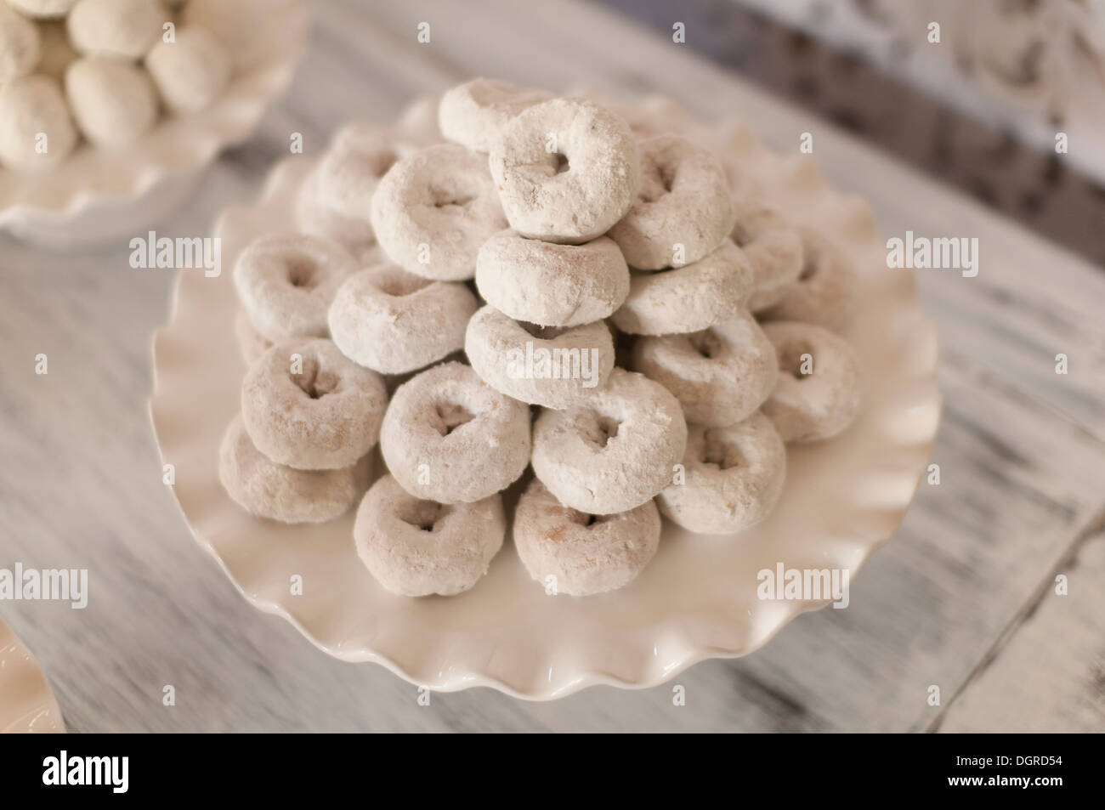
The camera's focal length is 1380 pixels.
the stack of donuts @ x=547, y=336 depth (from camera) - 53.1 cm.
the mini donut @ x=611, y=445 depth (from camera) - 52.8 cm.
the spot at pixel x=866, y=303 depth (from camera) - 62.8 cm.
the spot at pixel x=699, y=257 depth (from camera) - 53.3 cm.
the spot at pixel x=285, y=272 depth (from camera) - 58.7 cm.
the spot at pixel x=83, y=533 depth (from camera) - 66.2 cm.
